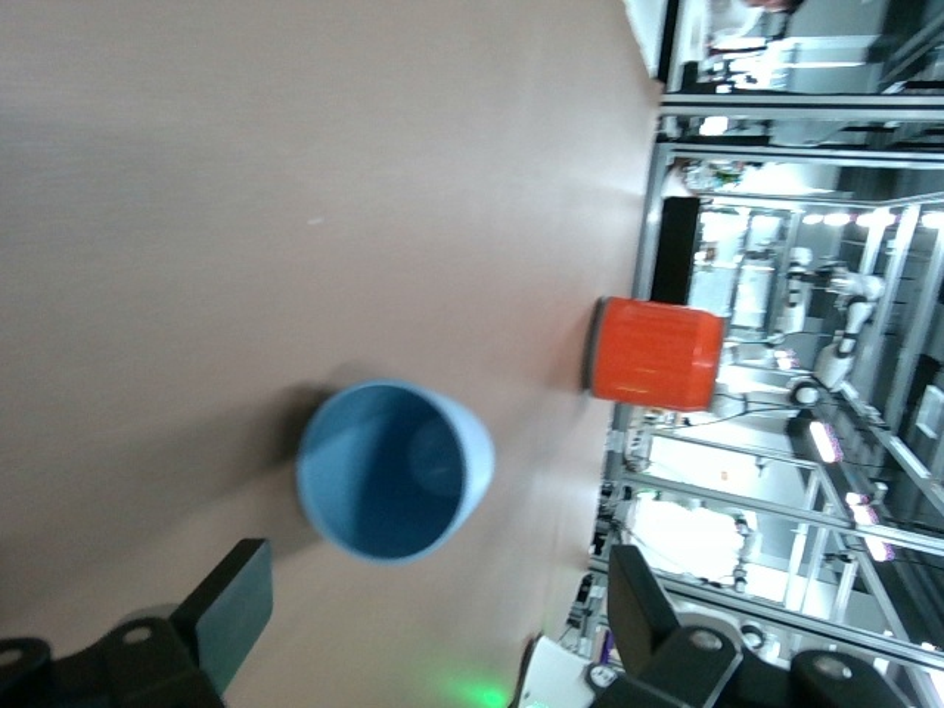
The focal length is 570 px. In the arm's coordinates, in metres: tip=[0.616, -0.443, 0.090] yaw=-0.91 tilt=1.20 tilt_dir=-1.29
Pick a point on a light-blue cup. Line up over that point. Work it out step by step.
Light-blue cup: pixel (394, 457)
Where the gripper would land: (184, 495)
Gap right in the image ≈ 0.115 m
Gap up in the image ≈ -0.055 m (measured in the arm's xy plane; from this camera angle, the point appears above the landing spot)
Image right, in the arm's axes = (cos(yaw), sin(yaw)) = (cos(-0.91), sin(-0.91)) = (0.614, -0.790)
Image up, in the arm's axes = (-sin(yaw), cos(yaw)) = (0.790, 0.614)
Move = gap right × image right + gap up × image up = 0.115 × (0.614, -0.790) + (-0.055) × (0.790, 0.614) = (0.027, -0.125) m
New position = tip + move = (0.616, -0.443) + (0.027, -0.125) = (0.643, -0.568) m
Distance to move = √(0.027² + (-0.125)²) = 0.128 m
Already lined up (within 0.02 m)? 0.128 ≥ 0.02, so no
